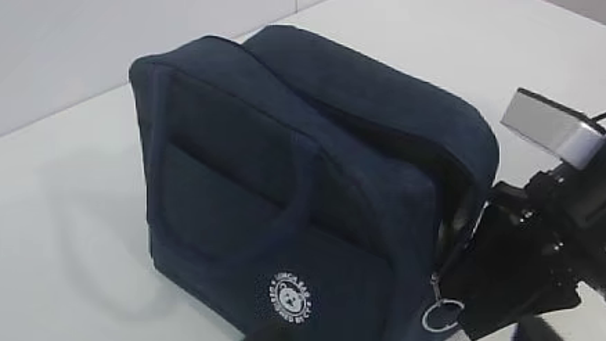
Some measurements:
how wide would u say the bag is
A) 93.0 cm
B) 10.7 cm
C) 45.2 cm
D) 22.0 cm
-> D)
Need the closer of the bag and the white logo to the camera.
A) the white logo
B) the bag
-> B)
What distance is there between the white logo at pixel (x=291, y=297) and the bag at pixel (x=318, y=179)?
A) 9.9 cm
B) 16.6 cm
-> A)
